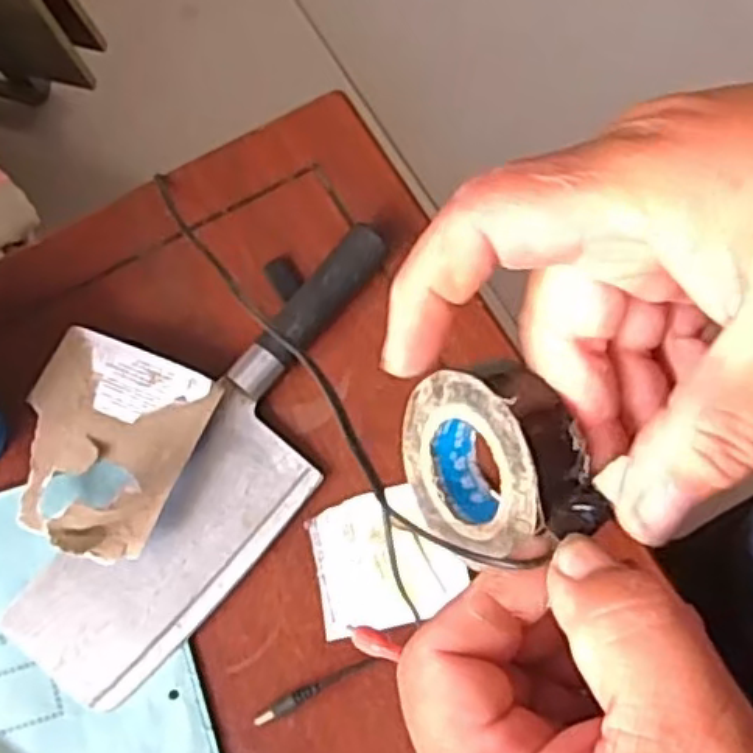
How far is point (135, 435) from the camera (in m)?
0.46
